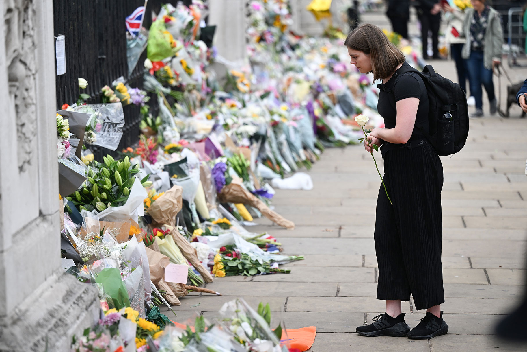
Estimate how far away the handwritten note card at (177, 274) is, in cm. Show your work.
Opposite edges: (164, 272), (187, 274)
Real size ≈ 13.7 cm
Apparent size = √((187 - 164)² + (274 - 272)²) = 23 px
Focal length ≈ 1250 px
Distance = focal length × real size / apparent size = 1250 × 13.7 / 23 = 744.6 cm
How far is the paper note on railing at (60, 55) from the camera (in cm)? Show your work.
Opposite edges: (59, 34), (61, 74)
Real size ≈ 24.4 cm
Apparent size = √((61 - 59)² + (74 - 34)²) = 40 px
Distance = focal length × real size / apparent size = 1250 × 24.4 / 40 = 762.5 cm
